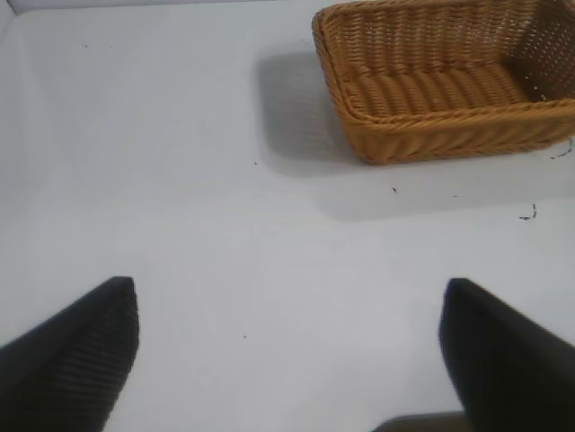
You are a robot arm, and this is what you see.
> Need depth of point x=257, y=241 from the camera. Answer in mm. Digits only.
386
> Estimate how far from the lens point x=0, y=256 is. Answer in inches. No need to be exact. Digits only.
15
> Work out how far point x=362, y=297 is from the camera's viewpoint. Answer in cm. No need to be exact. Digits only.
36
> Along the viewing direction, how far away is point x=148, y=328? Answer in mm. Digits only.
338
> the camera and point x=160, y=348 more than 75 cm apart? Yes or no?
No
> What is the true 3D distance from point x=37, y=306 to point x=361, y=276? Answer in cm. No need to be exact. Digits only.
25
